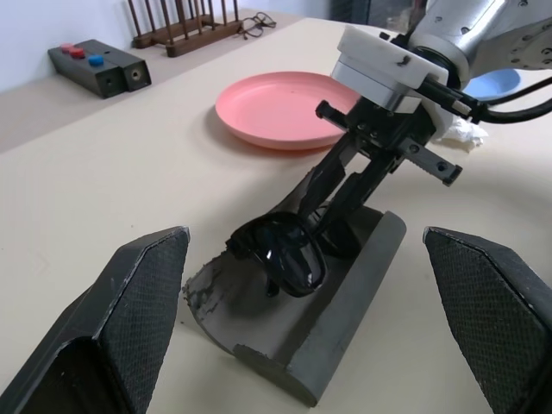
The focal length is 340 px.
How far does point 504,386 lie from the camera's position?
0.066 meters

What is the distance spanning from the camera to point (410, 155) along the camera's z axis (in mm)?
215

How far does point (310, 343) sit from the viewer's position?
188mm

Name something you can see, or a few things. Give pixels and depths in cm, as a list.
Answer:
- white tissue wad (466,130): 38.4 cm

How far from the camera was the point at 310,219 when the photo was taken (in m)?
0.241

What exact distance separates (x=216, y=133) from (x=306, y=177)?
20.6 cm

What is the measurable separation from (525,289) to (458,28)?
211 mm

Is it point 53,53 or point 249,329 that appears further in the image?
point 53,53

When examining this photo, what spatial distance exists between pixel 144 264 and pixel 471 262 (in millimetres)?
74

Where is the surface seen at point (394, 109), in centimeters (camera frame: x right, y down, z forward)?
(6.9, -5.8, 19.7)

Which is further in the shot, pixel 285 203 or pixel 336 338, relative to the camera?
pixel 285 203

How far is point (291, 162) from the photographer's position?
14.36 inches

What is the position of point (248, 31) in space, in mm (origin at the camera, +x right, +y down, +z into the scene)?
(-59, -389, 733)

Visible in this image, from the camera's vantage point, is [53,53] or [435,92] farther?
[53,53]

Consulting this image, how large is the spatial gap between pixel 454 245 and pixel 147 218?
0.901 feet

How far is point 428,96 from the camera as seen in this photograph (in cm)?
18.2

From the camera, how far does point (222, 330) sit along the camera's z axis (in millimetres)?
225

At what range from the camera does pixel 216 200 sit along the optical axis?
32.3cm
